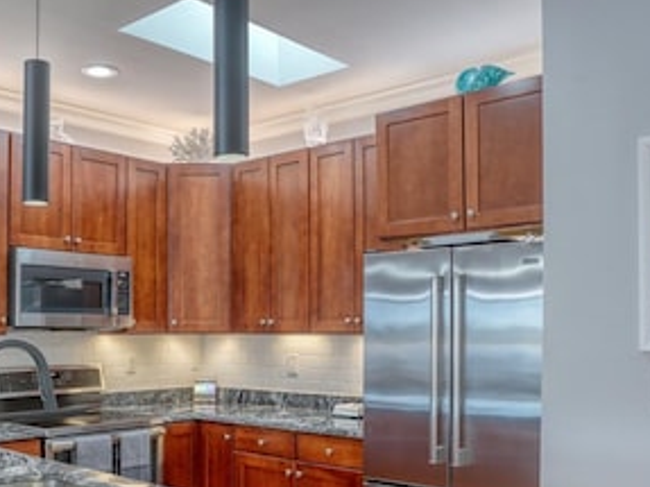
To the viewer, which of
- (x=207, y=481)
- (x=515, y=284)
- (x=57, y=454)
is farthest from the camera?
(x=207, y=481)

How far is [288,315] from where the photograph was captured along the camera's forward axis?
4.21 m

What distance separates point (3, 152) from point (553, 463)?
3.00 metres

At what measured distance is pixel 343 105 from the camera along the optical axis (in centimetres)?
448

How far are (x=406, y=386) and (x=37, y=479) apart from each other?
1615 millimetres

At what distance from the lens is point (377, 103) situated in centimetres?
436

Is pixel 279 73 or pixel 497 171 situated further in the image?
pixel 279 73

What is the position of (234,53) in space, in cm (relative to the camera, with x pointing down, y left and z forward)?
(-35, 18, 143)

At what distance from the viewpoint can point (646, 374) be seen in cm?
249

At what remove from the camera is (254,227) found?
444 centimetres

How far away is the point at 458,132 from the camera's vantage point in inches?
128

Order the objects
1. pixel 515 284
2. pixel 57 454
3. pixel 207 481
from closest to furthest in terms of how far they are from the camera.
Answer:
pixel 515 284 < pixel 57 454 < pixel 207 481

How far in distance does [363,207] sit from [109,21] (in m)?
1.56

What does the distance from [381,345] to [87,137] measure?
243 cm

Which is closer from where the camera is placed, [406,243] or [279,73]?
[406,243]

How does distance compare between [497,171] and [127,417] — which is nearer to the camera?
[497,171]

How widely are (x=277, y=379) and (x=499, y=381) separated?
201cm

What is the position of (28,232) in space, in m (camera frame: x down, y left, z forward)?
(-0.06, 1.59, 3.82)

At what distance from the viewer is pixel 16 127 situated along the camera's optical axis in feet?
13.9

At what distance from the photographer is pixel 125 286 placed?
4.18m

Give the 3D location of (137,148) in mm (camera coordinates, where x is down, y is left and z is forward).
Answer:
(-618, 1256, 4873)

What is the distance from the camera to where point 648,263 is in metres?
2.51

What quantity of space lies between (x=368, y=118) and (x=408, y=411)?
1.92m
